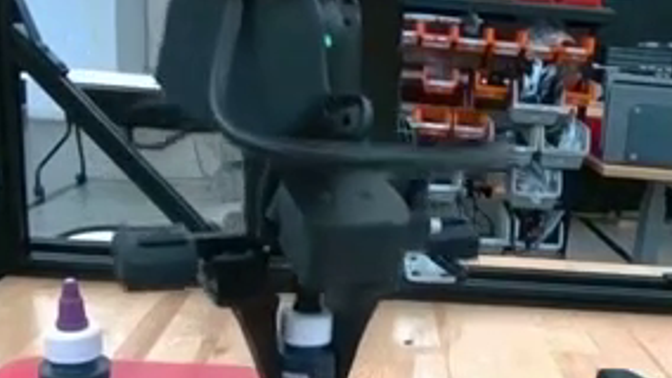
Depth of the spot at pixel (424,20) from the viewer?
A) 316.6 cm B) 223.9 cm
B
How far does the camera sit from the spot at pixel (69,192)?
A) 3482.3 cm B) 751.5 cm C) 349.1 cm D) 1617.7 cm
C
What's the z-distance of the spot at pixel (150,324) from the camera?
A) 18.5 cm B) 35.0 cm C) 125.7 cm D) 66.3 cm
D
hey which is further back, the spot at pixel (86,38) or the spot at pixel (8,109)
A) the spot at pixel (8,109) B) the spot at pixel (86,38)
B
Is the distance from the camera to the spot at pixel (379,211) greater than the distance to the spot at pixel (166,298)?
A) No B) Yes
A
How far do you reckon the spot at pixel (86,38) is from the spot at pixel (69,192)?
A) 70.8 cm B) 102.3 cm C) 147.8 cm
C
